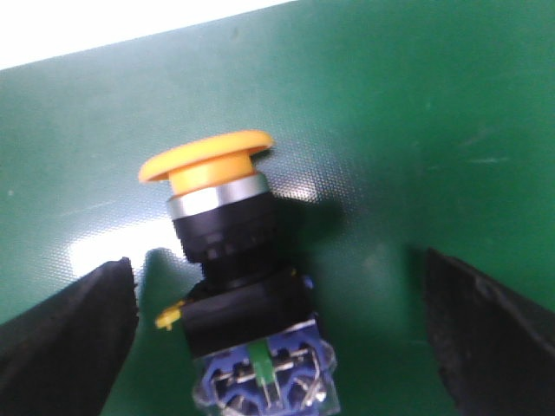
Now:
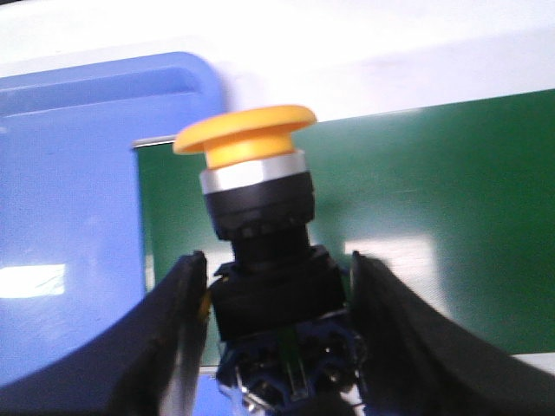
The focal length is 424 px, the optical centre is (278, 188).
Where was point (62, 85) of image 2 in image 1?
out of view
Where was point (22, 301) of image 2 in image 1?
out of view
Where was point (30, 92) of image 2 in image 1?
out of view
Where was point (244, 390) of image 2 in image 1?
moved
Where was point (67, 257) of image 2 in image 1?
out of view
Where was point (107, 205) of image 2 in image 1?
out of view
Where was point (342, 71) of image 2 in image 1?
out of view
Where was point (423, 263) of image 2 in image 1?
out of view
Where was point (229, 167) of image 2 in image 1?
moved
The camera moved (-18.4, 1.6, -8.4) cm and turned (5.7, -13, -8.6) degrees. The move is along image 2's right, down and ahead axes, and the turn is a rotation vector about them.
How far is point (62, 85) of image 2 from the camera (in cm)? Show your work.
Match in image 1: out of view, so can't triangulate
Depth by eye ≈ 36.9 cm
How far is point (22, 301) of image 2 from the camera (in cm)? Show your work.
Match in image 1: out of view, so can't triangulate
Depth by eye ≈ 37.1 cm
